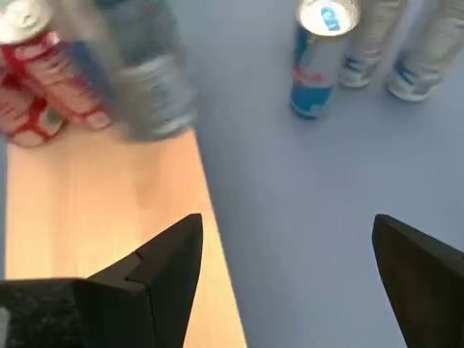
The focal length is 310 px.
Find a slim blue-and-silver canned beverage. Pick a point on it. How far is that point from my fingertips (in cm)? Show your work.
Where the fingertips would meet: at (294, 227), depth: about 10.9 cm
Slim blue-and-silver canned beverage: at (453, 19), depth: about 27.5 cm
Ahead = object depth - fingertip depth = 27.5 - 10.9 = 16.6 cm
Right of the fingertips: about 15.9 cm
Down from the fingertips: about -15.6 cm
Straight-line distance = sqrt(ahead^2 + right^2 + down^2) = sqrt(16.6^2 + 15.9^2 + (-15.6)^2) = 27.8 cm
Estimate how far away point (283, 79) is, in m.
0.409
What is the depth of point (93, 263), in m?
0.283
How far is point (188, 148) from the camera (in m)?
0.324
